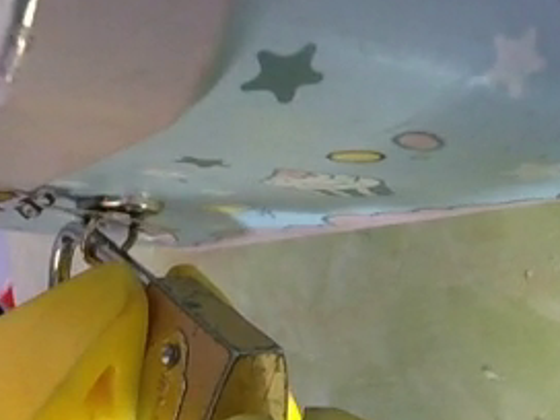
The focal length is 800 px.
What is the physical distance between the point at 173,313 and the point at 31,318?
0.080ft

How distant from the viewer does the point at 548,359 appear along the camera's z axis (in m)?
0.158

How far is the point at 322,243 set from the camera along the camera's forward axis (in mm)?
226

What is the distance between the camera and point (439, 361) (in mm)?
188

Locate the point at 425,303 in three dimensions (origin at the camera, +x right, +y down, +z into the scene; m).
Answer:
(0.034, 0.021, 0.190)

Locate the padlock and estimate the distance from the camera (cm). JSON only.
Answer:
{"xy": [217, 361], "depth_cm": 10.1}

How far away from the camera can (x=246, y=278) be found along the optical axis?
275mm

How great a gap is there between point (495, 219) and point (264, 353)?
8.1 centimetres

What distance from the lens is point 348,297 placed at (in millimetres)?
218

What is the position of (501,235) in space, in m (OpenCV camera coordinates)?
(0.045, 0.005, 0.164)

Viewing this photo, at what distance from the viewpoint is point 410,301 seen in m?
0.195

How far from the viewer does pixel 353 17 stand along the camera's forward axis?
3.12 inches

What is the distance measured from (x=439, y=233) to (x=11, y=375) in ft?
0.333

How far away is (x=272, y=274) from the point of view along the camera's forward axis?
25.7 cm
